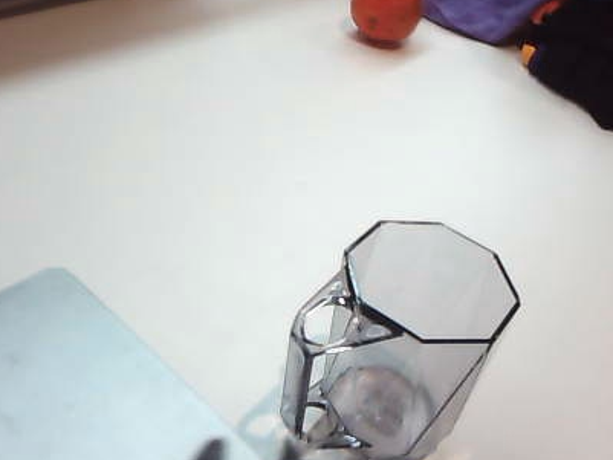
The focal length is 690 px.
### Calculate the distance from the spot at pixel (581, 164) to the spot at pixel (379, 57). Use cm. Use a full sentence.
From the spot at pixel (581, 164) to the spot at pixel (379, 57) it is 23.1cm.

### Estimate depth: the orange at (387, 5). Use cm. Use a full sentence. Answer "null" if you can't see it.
The orange at (387, 5) sits 69.5cm from the camera.

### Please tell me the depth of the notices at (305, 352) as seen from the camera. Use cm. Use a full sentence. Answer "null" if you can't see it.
null

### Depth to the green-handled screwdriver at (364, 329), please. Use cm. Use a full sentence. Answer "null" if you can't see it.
null

